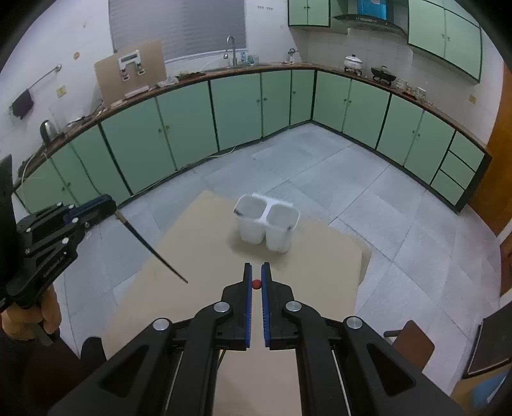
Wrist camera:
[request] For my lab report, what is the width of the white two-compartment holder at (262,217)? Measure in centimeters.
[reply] 14.4 cm
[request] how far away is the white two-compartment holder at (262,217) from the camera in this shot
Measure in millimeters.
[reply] 451 mm
